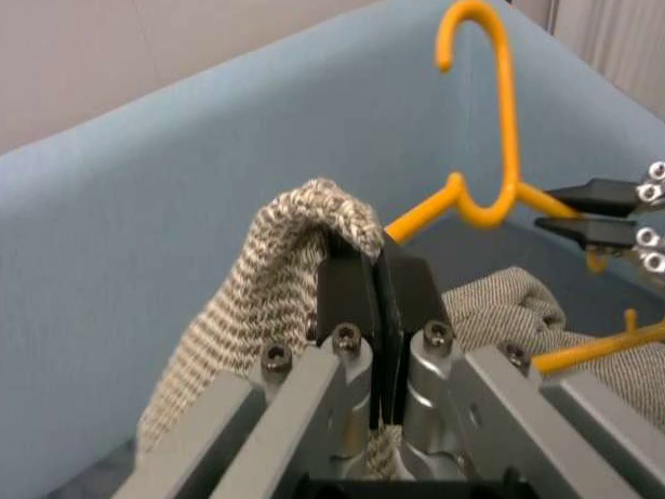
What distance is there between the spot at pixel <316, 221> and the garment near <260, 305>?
about 0.034m

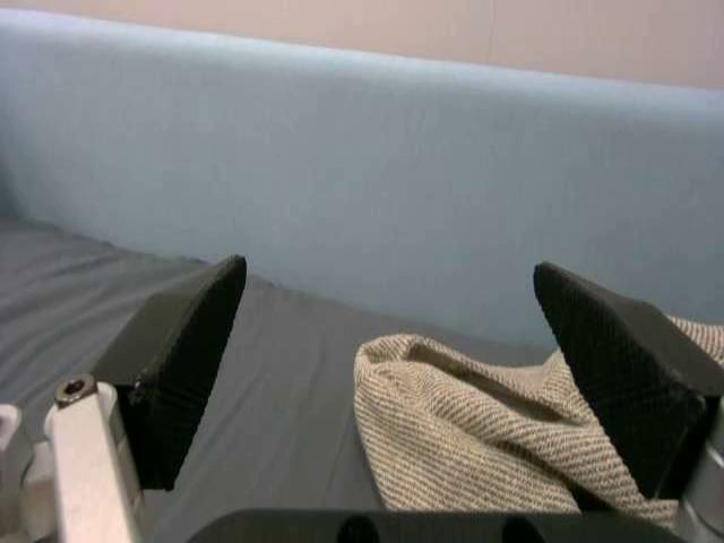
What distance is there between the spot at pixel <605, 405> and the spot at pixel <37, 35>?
about 0.758m

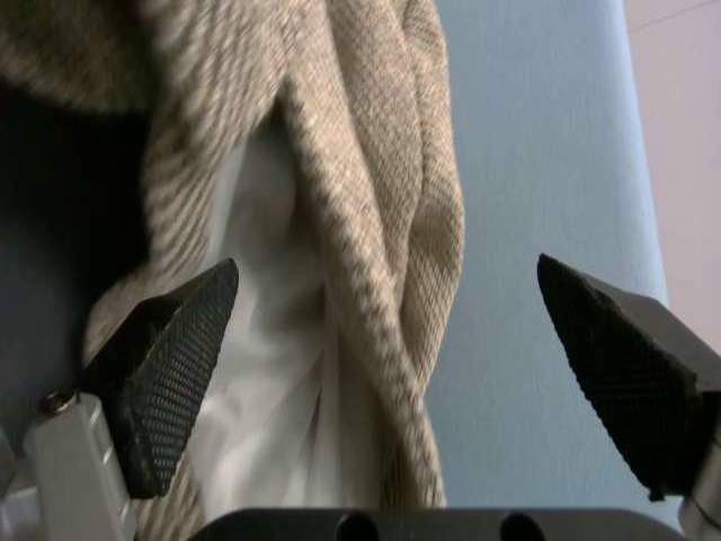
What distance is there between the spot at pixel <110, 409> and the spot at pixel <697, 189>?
about 0.683m

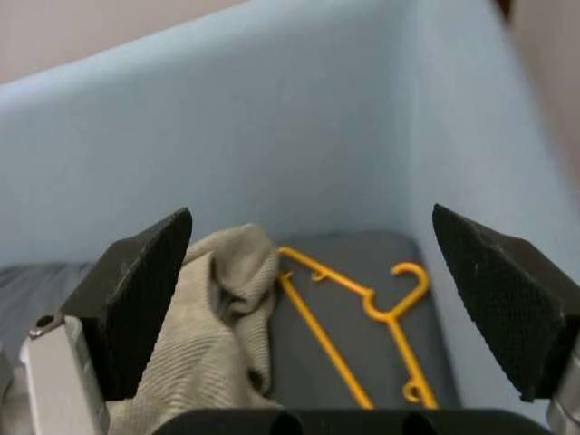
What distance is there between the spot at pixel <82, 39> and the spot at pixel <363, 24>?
about 0.699m

